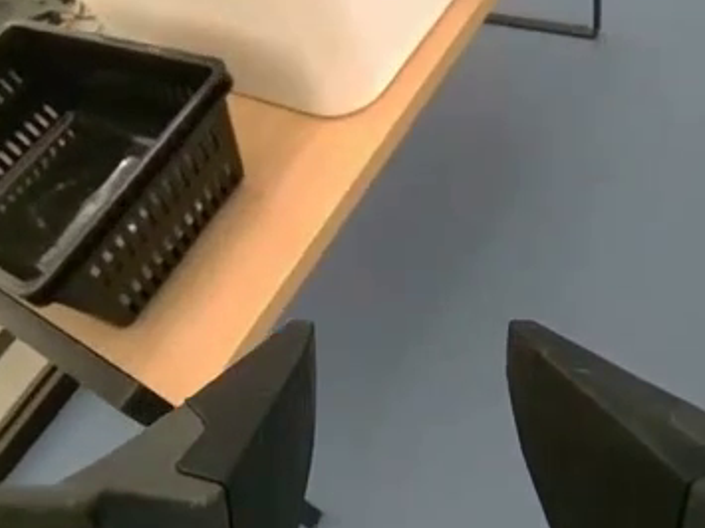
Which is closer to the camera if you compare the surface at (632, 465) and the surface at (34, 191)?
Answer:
Should be the surface at (632, 465).
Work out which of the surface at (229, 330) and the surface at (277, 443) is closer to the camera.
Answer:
That would be the surface at (277, 443).
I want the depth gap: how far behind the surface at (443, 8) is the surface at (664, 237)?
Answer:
6.5 cm.
